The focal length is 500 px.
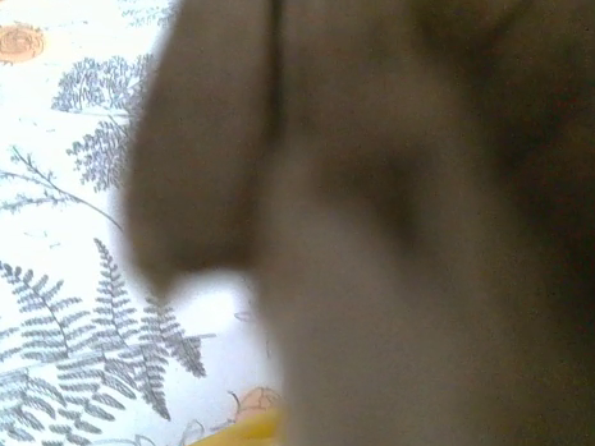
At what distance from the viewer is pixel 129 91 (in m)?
0.248

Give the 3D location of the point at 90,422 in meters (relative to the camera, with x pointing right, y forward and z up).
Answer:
(-0.071, 0.166, -0.068)

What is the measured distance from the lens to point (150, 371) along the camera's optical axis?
18.0 centimetres

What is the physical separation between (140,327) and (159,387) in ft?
0.080

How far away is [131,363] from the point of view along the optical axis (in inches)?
7.08

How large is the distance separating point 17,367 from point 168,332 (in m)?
0.052

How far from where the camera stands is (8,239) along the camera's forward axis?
7.67 inches

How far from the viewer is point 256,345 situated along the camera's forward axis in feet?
0.634

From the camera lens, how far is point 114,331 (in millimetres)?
185

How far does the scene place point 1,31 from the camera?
252mm

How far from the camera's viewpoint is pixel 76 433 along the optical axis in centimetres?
16.4

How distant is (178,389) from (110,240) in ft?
0.221

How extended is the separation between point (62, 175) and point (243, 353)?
0.110m

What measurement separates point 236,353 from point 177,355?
0.073 feet

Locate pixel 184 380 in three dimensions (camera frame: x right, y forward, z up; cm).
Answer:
(-4.1, 18.1, -5.8)

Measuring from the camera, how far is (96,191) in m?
0.215

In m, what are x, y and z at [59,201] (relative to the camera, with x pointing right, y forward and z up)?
(-0.099, 0.208, 0.009)

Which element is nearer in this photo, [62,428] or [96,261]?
[62,428]

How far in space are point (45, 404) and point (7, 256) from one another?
0.061m
